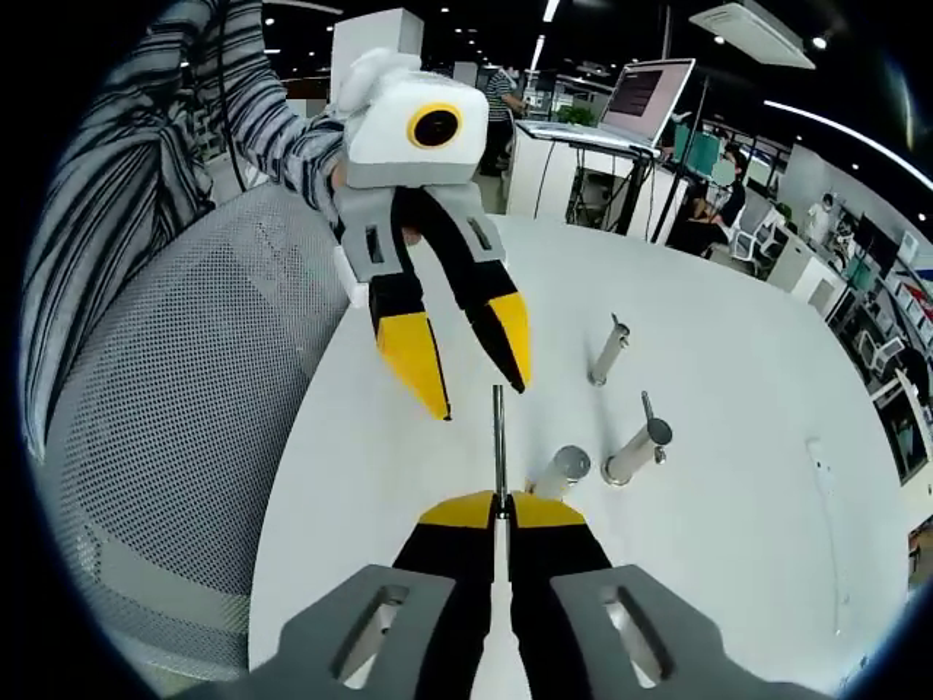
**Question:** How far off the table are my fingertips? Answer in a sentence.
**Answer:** The tool tip's height over the table is 0.068m.

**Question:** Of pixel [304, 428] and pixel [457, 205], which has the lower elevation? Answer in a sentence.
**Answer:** Of pixel [304, 428] and pixel [457, 205], pixel [304, 428] is lower.

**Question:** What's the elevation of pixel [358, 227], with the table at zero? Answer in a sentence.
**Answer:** Relative to the table, the height of pixel [358, 227] is 0.139m.

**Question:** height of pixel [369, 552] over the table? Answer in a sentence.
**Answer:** Measured up from the table, pixel [369, 552] is at 0.000m.

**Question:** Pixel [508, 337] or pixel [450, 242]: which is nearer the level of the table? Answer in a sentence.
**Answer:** The one that's lower is pixel [508, 337].

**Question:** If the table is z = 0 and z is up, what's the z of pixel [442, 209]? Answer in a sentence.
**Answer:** Relative to the table, the height of pixel [442, 209] is 0.136m.

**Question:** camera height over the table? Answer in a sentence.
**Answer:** The lens's height over the table is 0.201m.

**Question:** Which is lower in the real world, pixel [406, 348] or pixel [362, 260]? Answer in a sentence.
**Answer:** The one that's lower is pixel [406, 348].

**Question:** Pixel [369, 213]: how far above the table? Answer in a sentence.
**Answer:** Measured up from the table, pixel [369, 213] is at 0.143m.

